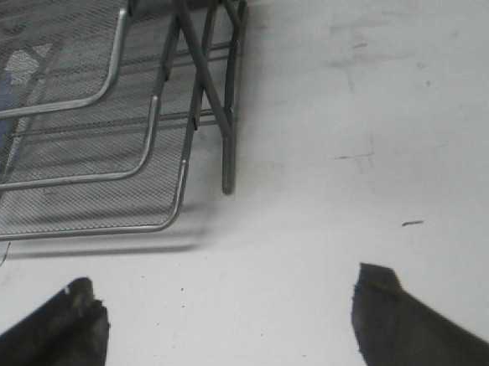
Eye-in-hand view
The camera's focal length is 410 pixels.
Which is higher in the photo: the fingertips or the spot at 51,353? The fingertips
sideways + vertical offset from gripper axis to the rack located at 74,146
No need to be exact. Left: 17 cm, then down: 5 cm
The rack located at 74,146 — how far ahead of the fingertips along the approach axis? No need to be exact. 36 cm
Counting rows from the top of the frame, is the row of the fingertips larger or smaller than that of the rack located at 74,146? Larger
